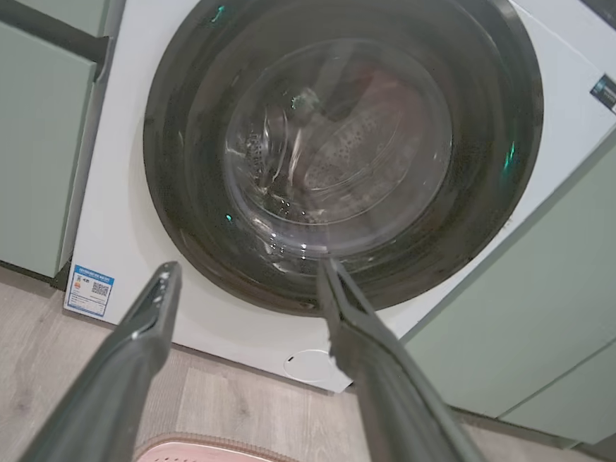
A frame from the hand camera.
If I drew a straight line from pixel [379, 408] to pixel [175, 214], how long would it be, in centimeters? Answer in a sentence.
A straight line from pixel [379, 408] to pixel [175, 214] would be 44.6 cm long.

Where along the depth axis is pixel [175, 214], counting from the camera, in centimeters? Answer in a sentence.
From the lens, pixel [175, 214] is about 46.3 cm away.

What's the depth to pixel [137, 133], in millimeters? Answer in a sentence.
Looking through the camera, pixel [137, 133] is about 417 mm away.

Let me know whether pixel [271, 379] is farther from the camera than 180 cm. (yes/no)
No

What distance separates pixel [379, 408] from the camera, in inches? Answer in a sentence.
From where the picture was taken, pixel [379, 408] is about 2.7 in away.

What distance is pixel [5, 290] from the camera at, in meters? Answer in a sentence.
From where the picture was taken, pixel [5, 290] is about 0.579 m away.

